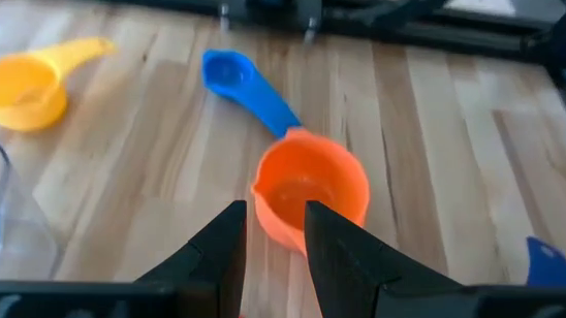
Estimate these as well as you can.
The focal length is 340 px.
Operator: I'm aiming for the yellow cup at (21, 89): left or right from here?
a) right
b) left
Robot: b)
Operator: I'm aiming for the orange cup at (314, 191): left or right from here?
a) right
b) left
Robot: a)
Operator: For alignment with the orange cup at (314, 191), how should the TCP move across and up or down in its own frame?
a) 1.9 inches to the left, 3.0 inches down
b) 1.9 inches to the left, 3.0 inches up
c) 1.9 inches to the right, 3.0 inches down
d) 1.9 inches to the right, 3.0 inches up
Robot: c)
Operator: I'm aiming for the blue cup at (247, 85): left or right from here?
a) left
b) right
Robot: a)
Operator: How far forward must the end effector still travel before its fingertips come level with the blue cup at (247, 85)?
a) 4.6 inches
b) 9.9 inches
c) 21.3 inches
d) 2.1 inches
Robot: b)
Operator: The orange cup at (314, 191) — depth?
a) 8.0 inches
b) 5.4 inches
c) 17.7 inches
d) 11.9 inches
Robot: d)
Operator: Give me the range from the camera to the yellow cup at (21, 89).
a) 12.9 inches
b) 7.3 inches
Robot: a)
